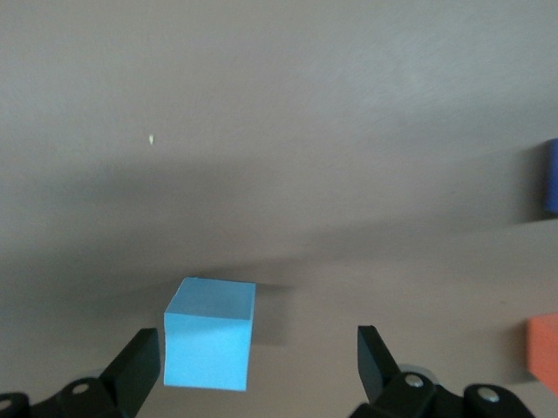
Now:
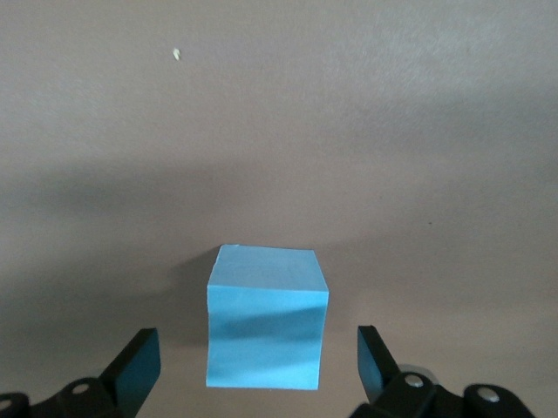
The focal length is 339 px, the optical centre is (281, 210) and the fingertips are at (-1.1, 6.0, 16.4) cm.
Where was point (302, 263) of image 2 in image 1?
[241, 294]
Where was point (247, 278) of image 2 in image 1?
[194, 306]
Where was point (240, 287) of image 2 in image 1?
[186, 314]
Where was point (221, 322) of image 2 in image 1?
[174, 340]
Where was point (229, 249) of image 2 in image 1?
[189, 281]
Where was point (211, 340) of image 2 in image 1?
[167, 352]
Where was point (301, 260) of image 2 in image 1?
[240, 292]
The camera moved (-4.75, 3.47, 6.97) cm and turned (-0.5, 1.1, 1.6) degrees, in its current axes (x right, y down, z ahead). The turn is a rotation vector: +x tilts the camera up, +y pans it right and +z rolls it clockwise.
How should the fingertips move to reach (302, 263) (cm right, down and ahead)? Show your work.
In image 1: (241, 294)
Lens distortion: small
Without the rotation = (241, 294) rotated by (0.5, -1.1, -1.6) degrees = (237, 292)
Shift in x = 237 - 302 = -65 px
Pixels from centre = 237 - 281 = -44 px
Depth = (focal length * move right - pixels from centre * move ahead) / shift = (339 * (-4.75) - (-44) * 6.97) / (-65) = (-1610.25 - (-306.68)) / (-65) = -1303.57 / (-65) = 20.1 cm
Right of the camera = (x - centre x) * depth / focal length = (302 - 281) * 20.1 / 339 = 1.2 cm
Down from the camera = (y - centre y) * depth / focal length = (263 - 210) * 20.1 / 339 = 3.1 cm
Offset = (right, down, depth) - fingertips = (1.2, 3.1, 20.1) - (-1.1, 6.0, 16.4) = (2.3, -2.9, 3.7) cm
Between the fingers? no
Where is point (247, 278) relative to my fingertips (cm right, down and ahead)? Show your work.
In image 1: (194, 306)
Lens distortion: small
Without the rotation = (194, 306) rotated by (0.5, -1.1, -1.6) degrees = (190, 306)
Shift in x = 190 - 247 = -57 px
Pixels from centre = 190 - 281 = -91 px
Depth = (focal length * move right - pixels from centre * move ahead) / shift = (339 * (-4.75) - (-91) * 6.97) / (-57) = (-1610.25 - (-634.27)) / (-57) = -975.98 / (-57) = 17.1 cm
Right of the camera = (x - centre x) * depth / focal length = (247 - 281) * 17.1 / 339 = -1.7 cm
Down from the camera = (y - centre y) * depth / focal length = (278 - 210) * 17.1 / 339 = 3.4 cm
Offset = (right, down, depth) - fingertips = (-1.7, 3.4, 17.1) - (-1.1, 6.0, 16.4) = (-0.6, -2.6, 0.7) cm
Between the fingers? no
